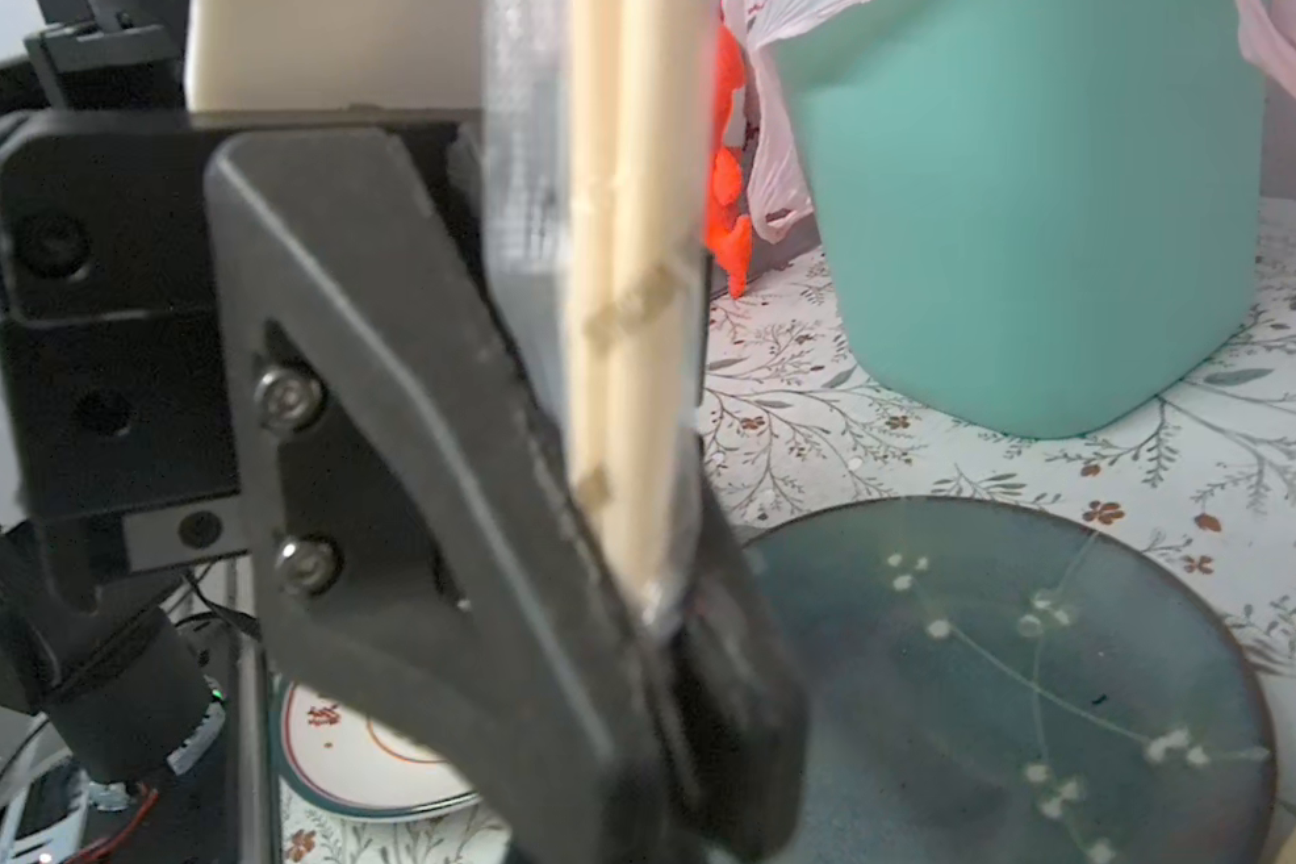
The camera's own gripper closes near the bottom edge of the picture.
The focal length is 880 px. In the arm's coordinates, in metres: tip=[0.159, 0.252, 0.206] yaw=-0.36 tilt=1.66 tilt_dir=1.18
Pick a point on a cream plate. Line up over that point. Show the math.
Cream plate: pixel (356, 766)
Spot straight below the gripper: (610, 862)
Offset right in the picture ≈ -0.172 m
Offset up in the picture ≈ 0.232 m
Picture right, in the arm's axes = (cos(yaw), sin(yaw)) = (cos(-0.36), sin(-0.36)) = (0.936, -0.352)
Picture up, in the arm's axes = (-sin(yaw), cos(yaw)) = (0.352, 0.936)
Move = offset right × picture right + offset up × picture up = -0.172 × (0.936, -0.352) + 0.232 × (0.352, 0.936) = (-0.079, 0.278) m
Goal = tip + move = (0.159, 0.252) + (-0.079, 0.278) = (0.080, 0.530) m
Length of the move = √((-0.079)² + 0.278²) = 0.289 m
Lined up already (within 0.02 m)? 0.289 ≥ 0.02, so no
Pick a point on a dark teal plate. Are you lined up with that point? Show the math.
Dark teal plate: pixel (1040, 727)
Spot straight below the gripper: (610, 862)
Offset right in the picture ≈ 0.101 m
Offset up in the picture ≈ 0.176 m
Picture right, in the arm's axes = (cos(yaw), sin(yaw)) = (cos(-0.36), sin(-0.36)) = (0.936, -0.352)
Picture up, in the arm's axes = (-sin(yaw), cos(yaw)) = (0.352, 0.936)
Move = offset right × picture right + offset up × picture up = 0.101 × (0.936, -0.352) + 0.176 × (0.352, 0.936) = (0.156, 0.129) m
Goal = tip + move = (0.159, 0.252) + (0.156, 0.129) = (0.315, 0.381) m
Length of the move = √(0.156² + 0.129²) = 0.202 m
Lined up (within 0.02 m)? 0.202 ≥ 0.02, so no
